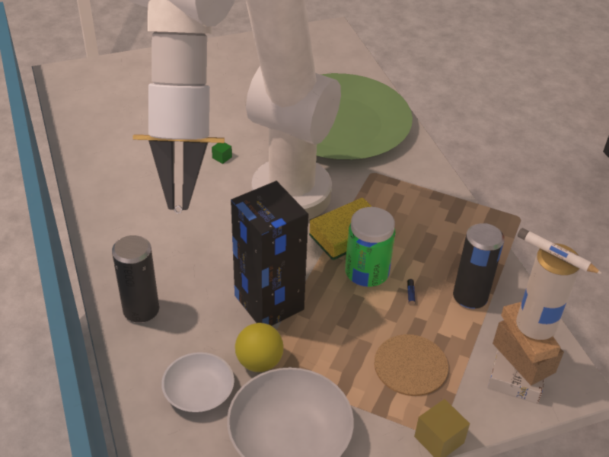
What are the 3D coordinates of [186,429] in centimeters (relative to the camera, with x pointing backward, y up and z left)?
(-111.5, -26.1, 15.4)

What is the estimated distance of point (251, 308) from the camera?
48.68 inches

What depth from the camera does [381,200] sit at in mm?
1441

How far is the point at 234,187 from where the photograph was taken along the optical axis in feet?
4.770

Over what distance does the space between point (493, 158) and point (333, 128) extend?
1.352 metres

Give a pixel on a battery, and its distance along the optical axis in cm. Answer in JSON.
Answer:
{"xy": [411, 292], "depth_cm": 128.3}

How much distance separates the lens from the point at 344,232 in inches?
52.59

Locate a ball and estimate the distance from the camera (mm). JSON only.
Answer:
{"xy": [259, 347], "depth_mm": 1139}

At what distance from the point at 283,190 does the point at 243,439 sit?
1.082ft

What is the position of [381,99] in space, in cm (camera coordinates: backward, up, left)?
(-162.7, 24.5, -14.5)

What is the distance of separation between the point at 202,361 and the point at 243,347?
2.81 inches

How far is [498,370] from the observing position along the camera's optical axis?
1167 millimetres

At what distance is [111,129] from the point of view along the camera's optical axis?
1.557 metres

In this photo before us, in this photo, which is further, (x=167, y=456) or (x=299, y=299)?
(x=299, y=299)

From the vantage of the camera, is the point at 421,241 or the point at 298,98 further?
the point at 421,241

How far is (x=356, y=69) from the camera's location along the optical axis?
1.717 meters

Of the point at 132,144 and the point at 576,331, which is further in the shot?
the point at 576,331

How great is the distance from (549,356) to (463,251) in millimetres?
193

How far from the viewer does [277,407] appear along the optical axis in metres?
1.138

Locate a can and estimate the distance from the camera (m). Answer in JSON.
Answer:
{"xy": [478, 265], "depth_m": 1.206}
